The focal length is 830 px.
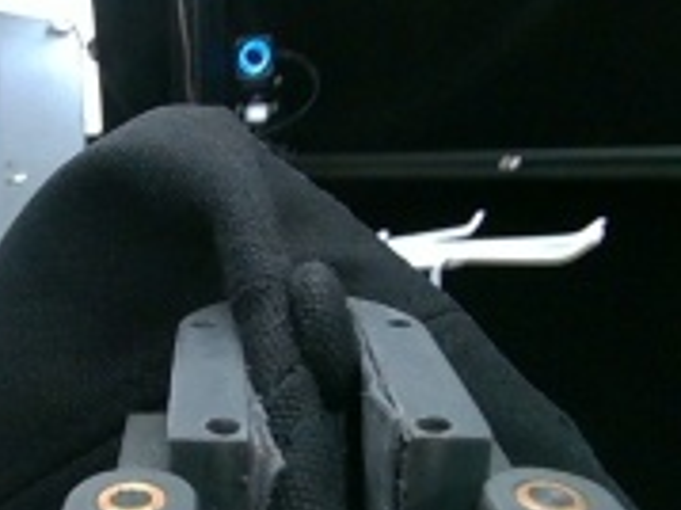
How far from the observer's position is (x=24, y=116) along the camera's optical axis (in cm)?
427.7

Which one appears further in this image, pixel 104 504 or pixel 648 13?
pixel 648 13

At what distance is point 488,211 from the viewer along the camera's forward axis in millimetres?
1343

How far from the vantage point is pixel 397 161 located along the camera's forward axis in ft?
4.662

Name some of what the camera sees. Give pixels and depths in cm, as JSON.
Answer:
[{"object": "black cloth", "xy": [108, 283], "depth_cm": 14.3}]

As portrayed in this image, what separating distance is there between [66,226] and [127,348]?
0.026 metres

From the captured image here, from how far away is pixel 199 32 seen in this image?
157.9 centimetres

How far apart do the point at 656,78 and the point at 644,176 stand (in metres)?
0.130

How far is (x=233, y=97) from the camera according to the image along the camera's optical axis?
5.339 feet

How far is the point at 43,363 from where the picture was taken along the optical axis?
0.458ft

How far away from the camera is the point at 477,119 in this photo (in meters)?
1.349

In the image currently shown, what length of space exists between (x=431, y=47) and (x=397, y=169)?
197mm

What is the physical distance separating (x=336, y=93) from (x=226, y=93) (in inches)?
9.95

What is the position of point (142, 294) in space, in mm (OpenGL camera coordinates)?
(-35, -7, -142)

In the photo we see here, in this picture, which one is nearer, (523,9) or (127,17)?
(523,9)

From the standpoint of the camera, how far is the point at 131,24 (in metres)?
1.579

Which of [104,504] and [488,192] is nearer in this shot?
[104,504]

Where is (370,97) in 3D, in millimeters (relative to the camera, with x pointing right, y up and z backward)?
(44, 266, -1456)
